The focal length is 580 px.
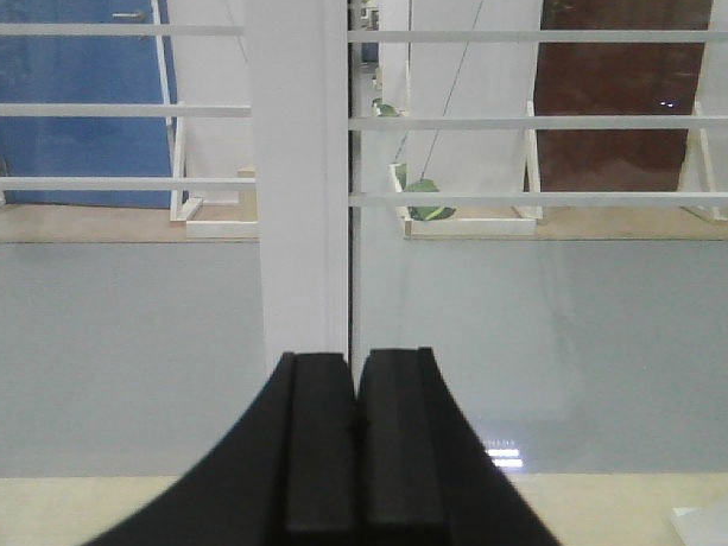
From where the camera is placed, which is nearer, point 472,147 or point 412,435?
point 412,435

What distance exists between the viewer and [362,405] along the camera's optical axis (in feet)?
0.31

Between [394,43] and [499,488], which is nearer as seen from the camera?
[499,488]

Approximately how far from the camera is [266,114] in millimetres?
471

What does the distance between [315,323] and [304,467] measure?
47.9 centimetres

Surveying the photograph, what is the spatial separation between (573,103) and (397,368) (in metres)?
0.46

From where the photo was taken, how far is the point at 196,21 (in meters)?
0.48

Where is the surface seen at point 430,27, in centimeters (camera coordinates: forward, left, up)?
(47.9, -5.5, 20.2)

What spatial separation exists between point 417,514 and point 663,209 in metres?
0.53

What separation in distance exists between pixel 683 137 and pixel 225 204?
41.1cm

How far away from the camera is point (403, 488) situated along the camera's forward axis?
0.251 ft

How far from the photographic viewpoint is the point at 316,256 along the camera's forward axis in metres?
0.53

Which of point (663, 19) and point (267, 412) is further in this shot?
point (663, 19)

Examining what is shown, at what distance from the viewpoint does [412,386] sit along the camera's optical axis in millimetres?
99

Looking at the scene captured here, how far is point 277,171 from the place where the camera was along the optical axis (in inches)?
19.33

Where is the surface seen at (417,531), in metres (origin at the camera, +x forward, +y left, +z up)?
(0.071, -0.006, -0.030)

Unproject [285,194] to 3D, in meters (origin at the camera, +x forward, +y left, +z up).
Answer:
(0.500, 0.068, 0.068)

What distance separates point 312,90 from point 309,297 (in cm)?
18.7

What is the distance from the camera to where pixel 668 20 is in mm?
471

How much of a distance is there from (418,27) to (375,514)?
0.47 m

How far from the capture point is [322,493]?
7.8cm
